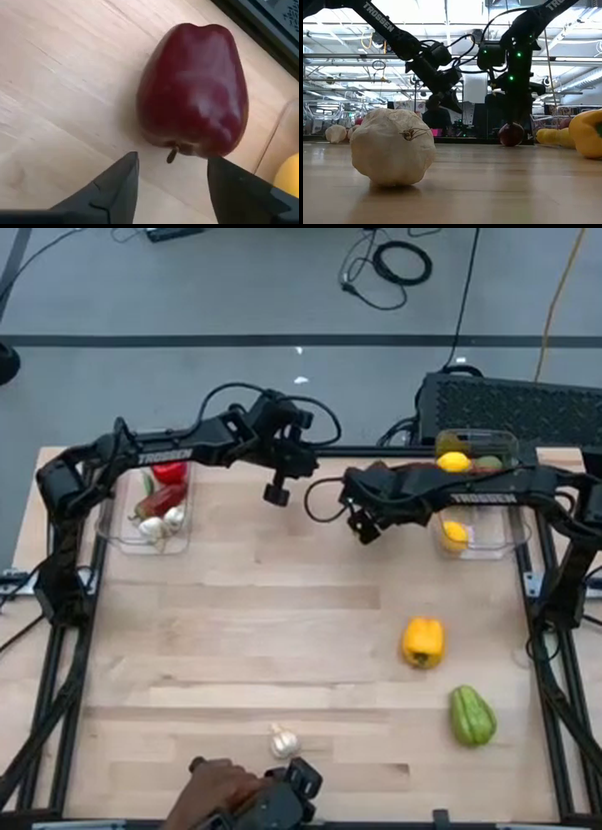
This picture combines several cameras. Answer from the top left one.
Input: the 3d offset from hand to the dark red apple at <192, 98> in hand frame
Report lengths in mm.
Output: 10mm to the right / 22mm up / 28mm forward
